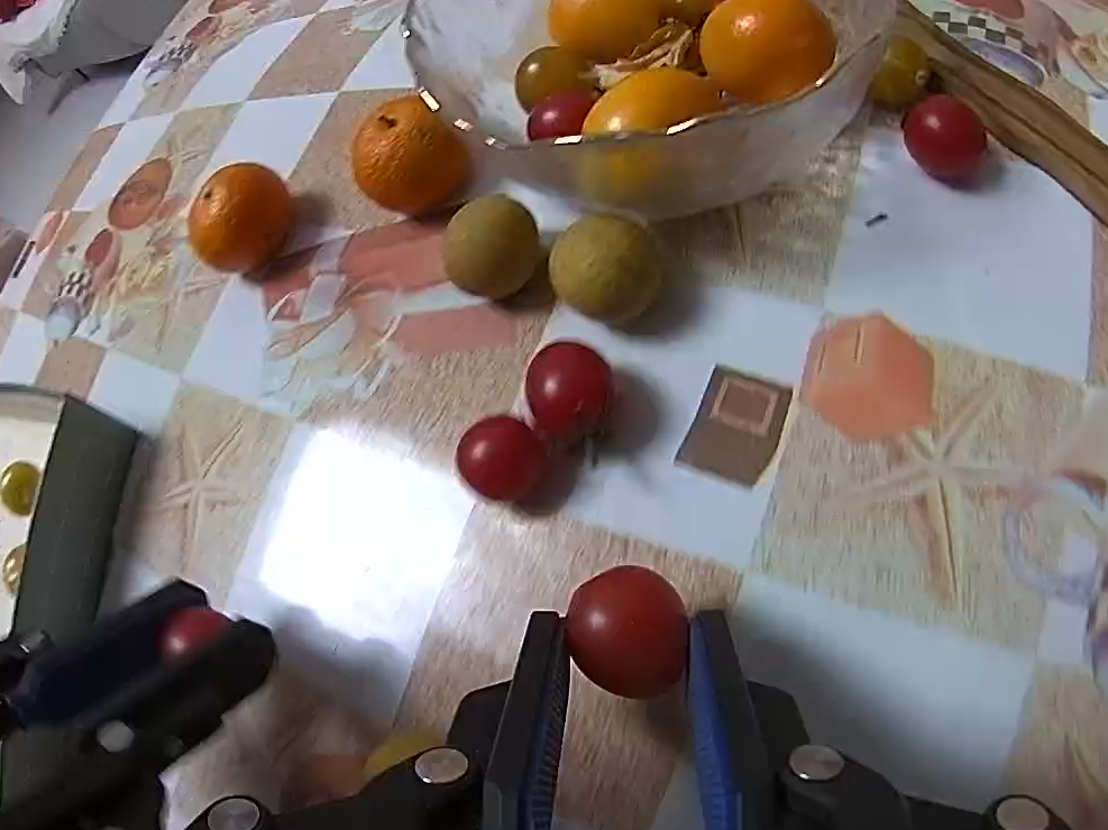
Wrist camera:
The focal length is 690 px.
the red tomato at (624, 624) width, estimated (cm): 2.1
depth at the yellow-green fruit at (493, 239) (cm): 15.9
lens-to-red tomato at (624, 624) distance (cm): 11.2
